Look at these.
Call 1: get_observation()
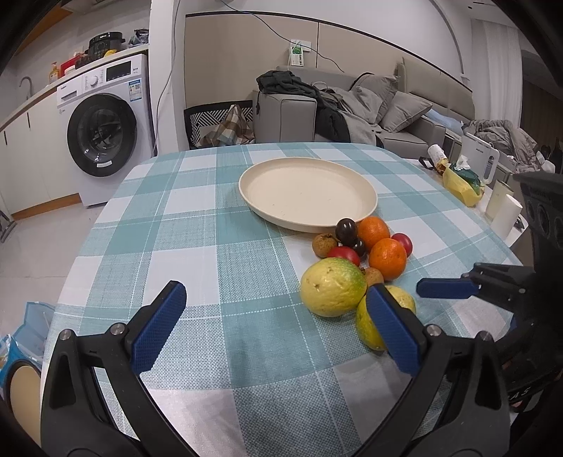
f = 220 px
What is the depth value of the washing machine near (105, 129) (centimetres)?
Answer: 97.2
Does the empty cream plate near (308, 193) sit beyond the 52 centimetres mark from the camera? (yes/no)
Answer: no
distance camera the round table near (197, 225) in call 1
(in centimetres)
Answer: 26.0
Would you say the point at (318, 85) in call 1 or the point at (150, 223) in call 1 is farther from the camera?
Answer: point at (318, 85) in call 1
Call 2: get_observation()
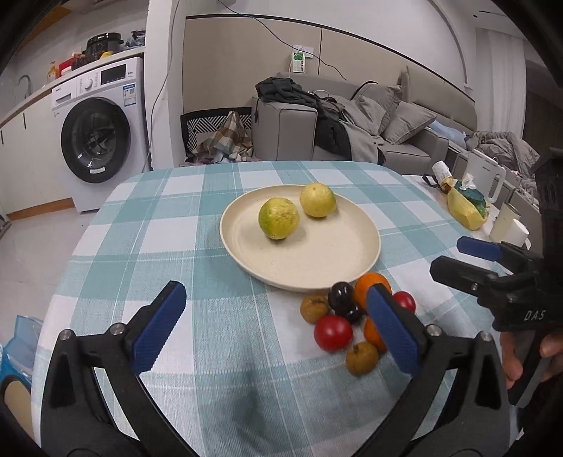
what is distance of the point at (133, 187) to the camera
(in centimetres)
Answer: 37.2
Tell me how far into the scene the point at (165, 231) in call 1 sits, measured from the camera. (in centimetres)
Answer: 24.8
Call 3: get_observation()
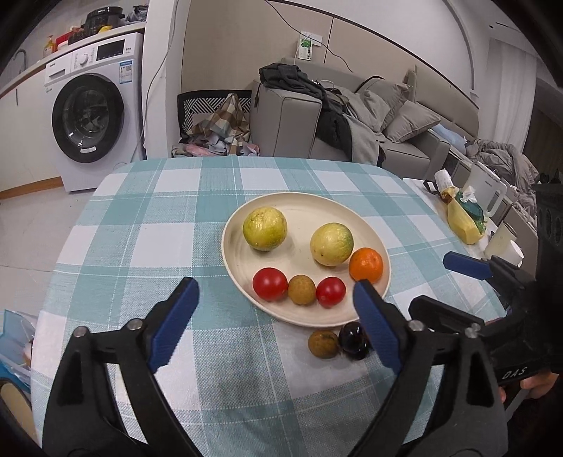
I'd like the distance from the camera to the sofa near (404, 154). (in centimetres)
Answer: 110.4
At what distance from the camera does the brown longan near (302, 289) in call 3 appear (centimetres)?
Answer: 18.9
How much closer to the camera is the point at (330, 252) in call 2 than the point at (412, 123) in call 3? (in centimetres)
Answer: 88.4
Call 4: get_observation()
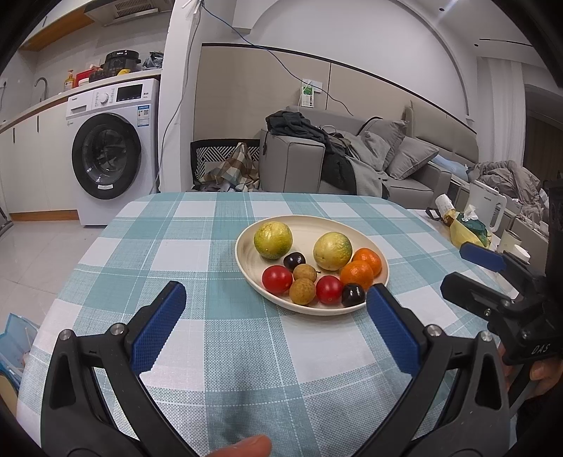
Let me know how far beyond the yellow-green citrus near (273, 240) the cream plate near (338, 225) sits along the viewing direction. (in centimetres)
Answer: 8.6
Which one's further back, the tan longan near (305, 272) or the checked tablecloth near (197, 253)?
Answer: checked tablecloth
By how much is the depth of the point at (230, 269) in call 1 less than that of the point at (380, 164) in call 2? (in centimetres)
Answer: 89.8
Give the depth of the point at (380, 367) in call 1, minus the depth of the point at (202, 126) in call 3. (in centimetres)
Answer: -120.8
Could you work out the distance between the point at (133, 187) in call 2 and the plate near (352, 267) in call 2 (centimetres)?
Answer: 42.2
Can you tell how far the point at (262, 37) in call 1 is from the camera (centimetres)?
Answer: 116.5
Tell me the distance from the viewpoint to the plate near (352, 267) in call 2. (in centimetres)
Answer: 23.4
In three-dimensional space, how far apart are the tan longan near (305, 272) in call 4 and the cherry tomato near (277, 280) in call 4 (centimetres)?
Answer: 3.3
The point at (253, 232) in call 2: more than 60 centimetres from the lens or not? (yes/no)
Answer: no
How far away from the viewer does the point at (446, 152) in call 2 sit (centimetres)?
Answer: 119.6
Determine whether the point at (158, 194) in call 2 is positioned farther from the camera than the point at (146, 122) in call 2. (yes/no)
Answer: no
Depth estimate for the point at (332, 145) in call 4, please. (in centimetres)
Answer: 102.4
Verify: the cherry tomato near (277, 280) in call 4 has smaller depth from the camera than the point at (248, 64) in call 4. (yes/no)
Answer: yes
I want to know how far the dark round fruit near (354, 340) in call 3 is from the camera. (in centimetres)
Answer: 14.6
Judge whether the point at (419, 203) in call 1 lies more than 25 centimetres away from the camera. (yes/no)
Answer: yes
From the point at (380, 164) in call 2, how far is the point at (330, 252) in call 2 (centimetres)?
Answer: 107.0
